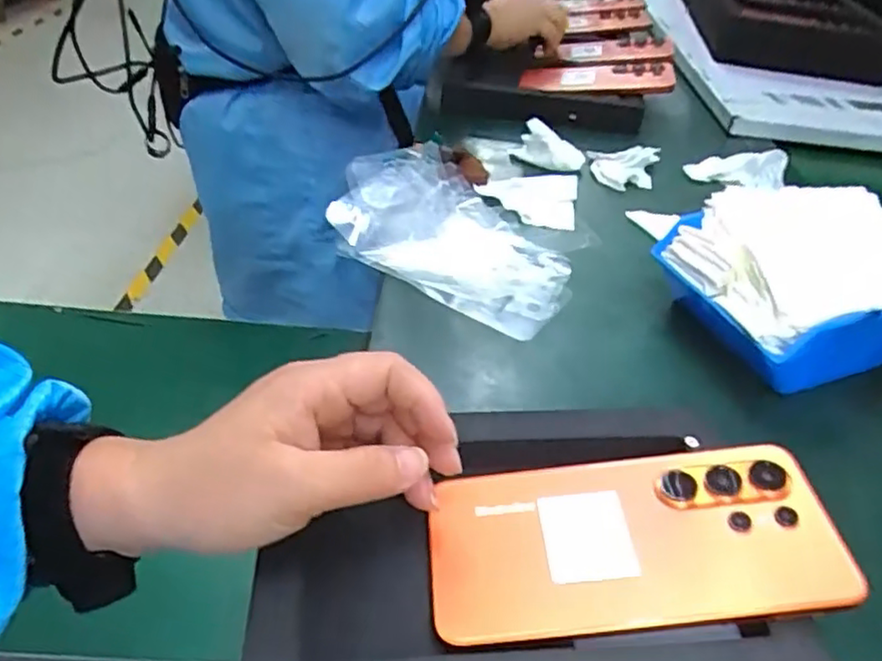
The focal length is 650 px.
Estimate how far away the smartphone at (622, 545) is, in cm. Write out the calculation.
Edges: (429, 575), (840, 531)
Physical size across the line of sight ≈ 17.6 cm
Size in pixels = √((840 - 429)² + (575 - 531)²) = 413 px
Depth = focal length · physical size / size in pixels = 650 · 17.6 / 413 = 27.7 cm
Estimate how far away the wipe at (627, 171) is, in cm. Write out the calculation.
Edges: (589, 166), (659, 160)
Physical size across the line of sight ≈ 6.6 cm
Size in pixels = √((659 - 589)² + (166 - 160)²) = 70 px
Depth = focal length · physical size / size in pixels = 650 · 6.6 / 70 = 61.3 cm
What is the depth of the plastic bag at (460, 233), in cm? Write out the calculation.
Edges: (346, 179), (569, 292)
Physical size across the line of sight ≈ 18.7 cm
Size in pixels = √((569 - 346)² + (292 - 179)²) = 250 px
Depth = focal length · physical size / size in pixels = 650 · 18.7 / 250 = 48.6 cm
